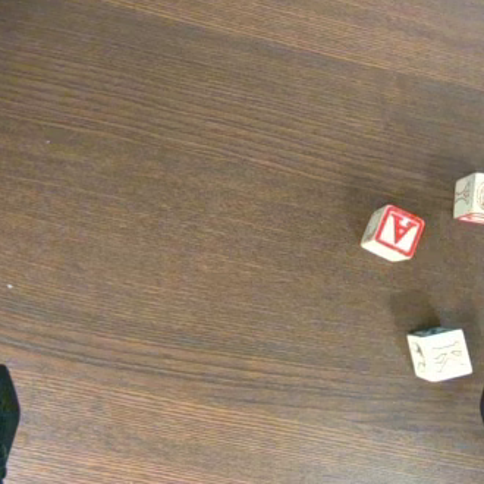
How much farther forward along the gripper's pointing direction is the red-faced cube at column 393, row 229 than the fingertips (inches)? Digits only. 9.0
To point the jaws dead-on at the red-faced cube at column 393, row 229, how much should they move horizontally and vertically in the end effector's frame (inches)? 3.9 to the right, 3.2 down
